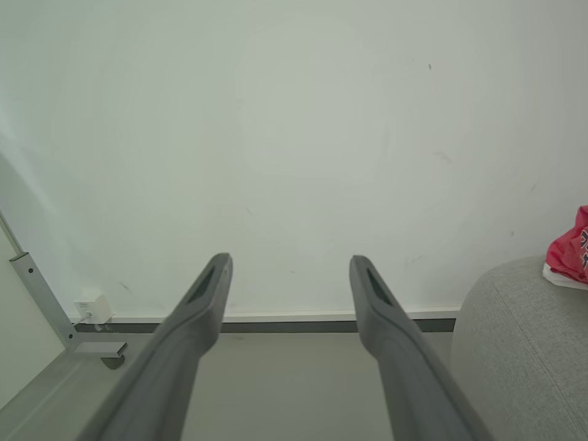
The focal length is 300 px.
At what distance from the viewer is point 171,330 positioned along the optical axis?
0.076 m

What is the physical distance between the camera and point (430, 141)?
575mm

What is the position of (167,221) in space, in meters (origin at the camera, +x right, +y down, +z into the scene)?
(-0.328, 0.002, 0.778)

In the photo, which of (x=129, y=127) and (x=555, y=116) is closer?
(x=555, y=116)

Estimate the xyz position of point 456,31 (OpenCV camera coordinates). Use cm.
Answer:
(26.8, -31.2, 50.6)

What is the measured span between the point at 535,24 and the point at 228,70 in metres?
0.528

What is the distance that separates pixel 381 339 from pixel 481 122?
1.965 feet

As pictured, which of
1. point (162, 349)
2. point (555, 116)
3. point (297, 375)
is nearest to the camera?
point (162, 349)

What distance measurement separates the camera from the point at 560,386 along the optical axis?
235 mm

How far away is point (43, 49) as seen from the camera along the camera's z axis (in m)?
0.670

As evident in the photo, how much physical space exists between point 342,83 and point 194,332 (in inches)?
22.88

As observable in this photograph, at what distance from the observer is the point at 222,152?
0.676 metres

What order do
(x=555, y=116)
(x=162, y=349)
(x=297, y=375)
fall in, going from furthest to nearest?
(x=297, y=375), (x=555, y=116), (x=162, y=349)

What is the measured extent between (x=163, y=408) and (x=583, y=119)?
722mm

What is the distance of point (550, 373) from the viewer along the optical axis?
0.816 ft

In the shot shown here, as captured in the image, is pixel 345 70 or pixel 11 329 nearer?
pixel 345 70

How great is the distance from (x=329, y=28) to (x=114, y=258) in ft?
2.664

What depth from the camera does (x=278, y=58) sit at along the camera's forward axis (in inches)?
22.89

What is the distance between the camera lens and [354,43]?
0.545 m

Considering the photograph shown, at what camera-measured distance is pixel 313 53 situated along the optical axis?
56.5cm

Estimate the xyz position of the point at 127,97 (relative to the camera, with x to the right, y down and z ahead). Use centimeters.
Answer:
(-36.7, -27.0, 67.5)

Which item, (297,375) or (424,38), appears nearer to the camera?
(424,38)

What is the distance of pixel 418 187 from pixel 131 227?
0.727 meters
